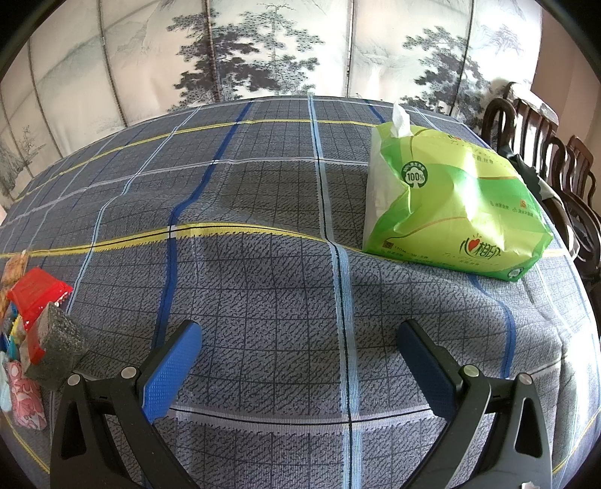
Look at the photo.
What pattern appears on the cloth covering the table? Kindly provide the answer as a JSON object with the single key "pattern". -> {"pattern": "plaid"}
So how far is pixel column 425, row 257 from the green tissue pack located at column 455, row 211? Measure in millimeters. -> It's about 35 mm.
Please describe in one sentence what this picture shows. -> An open two-fingered gripper is positioned above a table covered with a cloth, on which a green plastic package lies to the right and several small, colourful packaged items lie to the left, with wooden chairs and a panelled backdrop depicting trees behind it.
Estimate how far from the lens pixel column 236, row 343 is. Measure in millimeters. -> 109 mm from the camera.
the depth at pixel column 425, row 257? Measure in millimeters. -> It's 124 mm away.
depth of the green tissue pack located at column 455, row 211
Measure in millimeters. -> Its depth is about 101 mm.
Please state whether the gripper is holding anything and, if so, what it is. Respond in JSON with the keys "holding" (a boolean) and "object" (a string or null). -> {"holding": false, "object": null}
